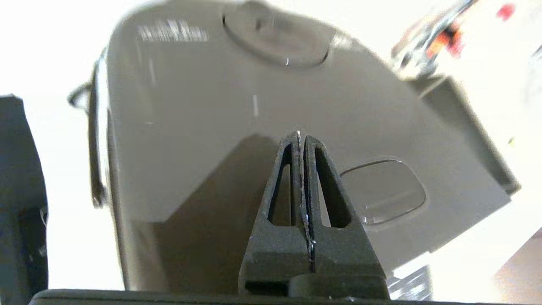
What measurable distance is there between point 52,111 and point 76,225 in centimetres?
14.9

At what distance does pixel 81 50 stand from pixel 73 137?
0.394 feet

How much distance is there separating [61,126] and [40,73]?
7.6cm

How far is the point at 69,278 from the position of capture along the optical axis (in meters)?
0.277

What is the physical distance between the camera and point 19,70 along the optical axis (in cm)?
32.7

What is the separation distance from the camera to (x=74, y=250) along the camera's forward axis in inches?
11.36

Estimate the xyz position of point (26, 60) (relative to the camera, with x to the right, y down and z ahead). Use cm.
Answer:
(-30.2, -12.0, 33.3)

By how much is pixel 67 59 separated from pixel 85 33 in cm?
4.3

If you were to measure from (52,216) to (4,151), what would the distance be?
0.307ft

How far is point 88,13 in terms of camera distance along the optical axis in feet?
1.097

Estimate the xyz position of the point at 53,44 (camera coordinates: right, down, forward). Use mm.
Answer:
(-275, -144, 341)

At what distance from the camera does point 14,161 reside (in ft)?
0.995

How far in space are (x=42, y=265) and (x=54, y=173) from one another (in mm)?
100

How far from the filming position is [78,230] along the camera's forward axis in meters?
0.297

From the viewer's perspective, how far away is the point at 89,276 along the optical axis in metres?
0.283

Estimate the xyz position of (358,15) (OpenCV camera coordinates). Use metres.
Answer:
(0.190, -0.312, 0.593)

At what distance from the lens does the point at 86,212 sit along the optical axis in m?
0.307

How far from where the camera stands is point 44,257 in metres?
0.280
